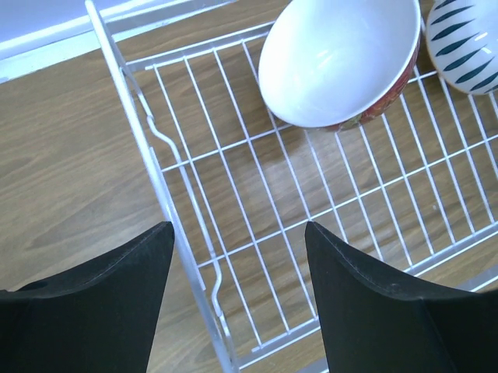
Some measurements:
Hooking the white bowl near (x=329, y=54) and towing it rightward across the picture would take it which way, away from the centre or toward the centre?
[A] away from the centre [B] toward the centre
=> A
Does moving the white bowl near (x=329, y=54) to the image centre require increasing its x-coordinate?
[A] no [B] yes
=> A
